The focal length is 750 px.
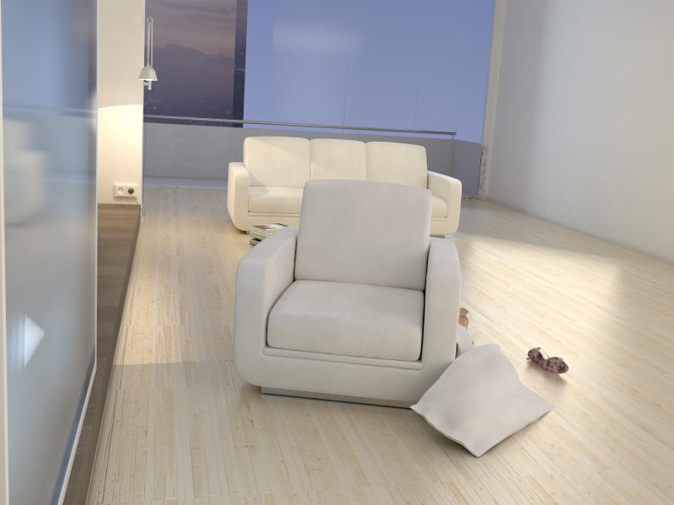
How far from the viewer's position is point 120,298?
391cm

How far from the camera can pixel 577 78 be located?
829 centimetres

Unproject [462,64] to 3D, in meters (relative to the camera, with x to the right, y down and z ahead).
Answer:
(1.71, -2.57, 10.18)

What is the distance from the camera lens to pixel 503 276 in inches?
226

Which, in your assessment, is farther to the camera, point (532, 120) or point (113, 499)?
point (532, 120)

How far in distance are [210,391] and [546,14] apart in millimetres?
7430

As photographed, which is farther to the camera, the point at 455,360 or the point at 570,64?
the point at 570,64

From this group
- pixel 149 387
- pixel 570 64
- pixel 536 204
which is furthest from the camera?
pixel 536 204

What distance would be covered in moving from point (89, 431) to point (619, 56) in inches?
267

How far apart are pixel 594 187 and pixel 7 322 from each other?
24.7 feet

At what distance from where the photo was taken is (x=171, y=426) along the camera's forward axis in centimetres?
283

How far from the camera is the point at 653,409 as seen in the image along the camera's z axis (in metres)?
3.26

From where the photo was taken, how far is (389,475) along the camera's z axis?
2.55 meters

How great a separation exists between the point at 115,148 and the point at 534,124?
201 inches

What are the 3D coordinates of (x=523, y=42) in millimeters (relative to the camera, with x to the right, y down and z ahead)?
(2398, -2698, 9576)

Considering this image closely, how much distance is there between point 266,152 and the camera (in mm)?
7310

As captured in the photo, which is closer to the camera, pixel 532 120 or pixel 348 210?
pixel 348 210

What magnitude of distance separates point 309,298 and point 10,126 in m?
2.13

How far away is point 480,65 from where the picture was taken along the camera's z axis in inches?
403

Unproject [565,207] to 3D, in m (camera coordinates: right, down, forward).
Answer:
(2.61, -0.51, 8.52)

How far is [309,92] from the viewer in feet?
32.2

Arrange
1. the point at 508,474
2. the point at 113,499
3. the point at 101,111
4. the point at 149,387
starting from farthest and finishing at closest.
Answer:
the point at 101,111, the point at 149,387, the point at 508,474, the point at 113,499

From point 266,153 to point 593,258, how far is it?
126 inches
